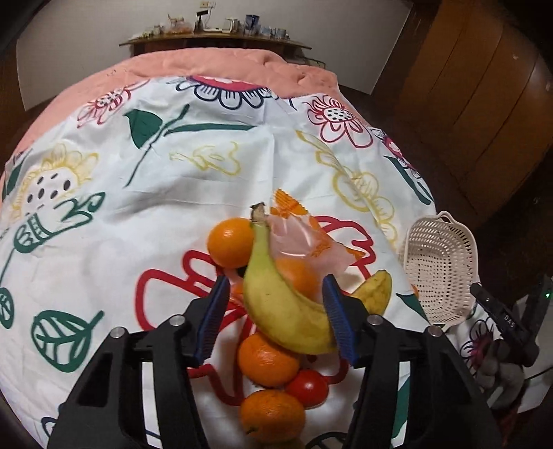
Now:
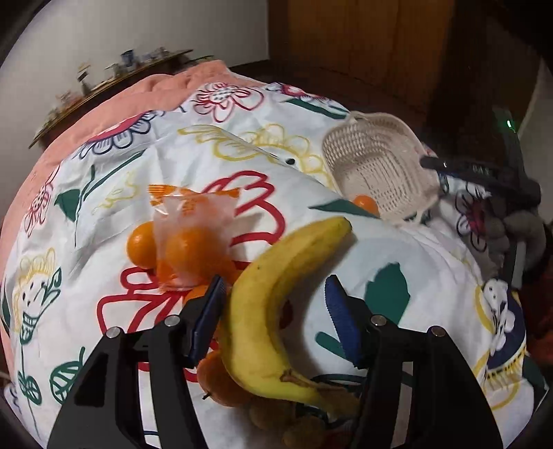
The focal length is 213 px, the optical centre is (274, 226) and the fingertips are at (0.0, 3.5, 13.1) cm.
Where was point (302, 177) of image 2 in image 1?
[394, 255]
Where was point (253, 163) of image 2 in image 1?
[363, 218]
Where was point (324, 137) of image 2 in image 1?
[415, 221]
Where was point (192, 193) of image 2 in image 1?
[321, 232]
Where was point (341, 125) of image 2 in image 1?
[431, 218]
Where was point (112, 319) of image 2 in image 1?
[157, 303]
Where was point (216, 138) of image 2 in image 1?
[335, 167]
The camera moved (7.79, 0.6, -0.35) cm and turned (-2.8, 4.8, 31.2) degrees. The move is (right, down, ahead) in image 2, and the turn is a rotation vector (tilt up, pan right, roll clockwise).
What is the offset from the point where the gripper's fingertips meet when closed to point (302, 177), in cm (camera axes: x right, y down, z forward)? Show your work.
Same point in image 1: (394, 255)
Lens distortion: too large to triangulate
Estimated depth ≈ 20.9 cm
Right of the camera = (x − centre x) × depth / focal length = (302 − 274) × 20.9 / 213 = 2.7 cm
Down from the camera = (y − centre y) × depth / focal length = (177 − 226) × 20.9 / 213 = -4.8 cm
Offset = (right, down, depth) − fingertips = (2.7, -4.8, 20.9) − (0.0, 3.5, 13.1) = (2.7, -8.3, 7.8) cm
Would closing now pinch that exact spot? no
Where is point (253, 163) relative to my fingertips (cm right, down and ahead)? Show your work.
Same point in image 1: (363, 218)
Lens distortion: too large to triangulate
Estimated depth ≈ 21.5 cm
Right of the camera ≈ -2.2 cm
Down from the camera ≈ -6.5 cm
Offset = (right, down, depth) − fingertips = (-2.2, -6.5, 21.5) − (0.0, 3.5, 13.1) = (-2.2, -10.0, 8.4) cm
Would closing now pinch that exact spot? no
